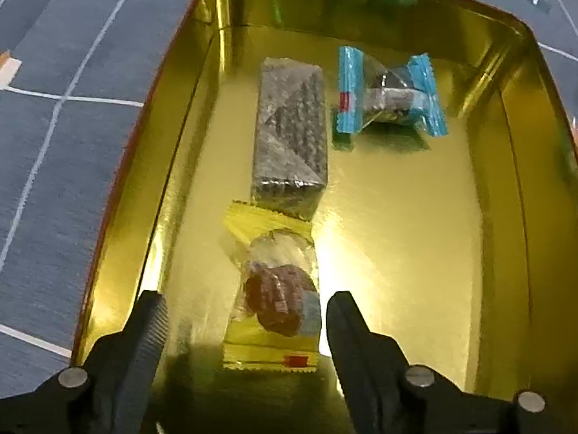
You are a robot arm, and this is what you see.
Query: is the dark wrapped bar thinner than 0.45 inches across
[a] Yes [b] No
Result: [b] No
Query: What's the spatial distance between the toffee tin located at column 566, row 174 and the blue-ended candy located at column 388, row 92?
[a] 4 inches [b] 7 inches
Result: [a] 4 inches
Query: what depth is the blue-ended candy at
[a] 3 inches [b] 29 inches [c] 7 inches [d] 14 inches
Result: [c] 7 inches
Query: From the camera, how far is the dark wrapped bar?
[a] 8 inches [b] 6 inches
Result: [b] 6 inches
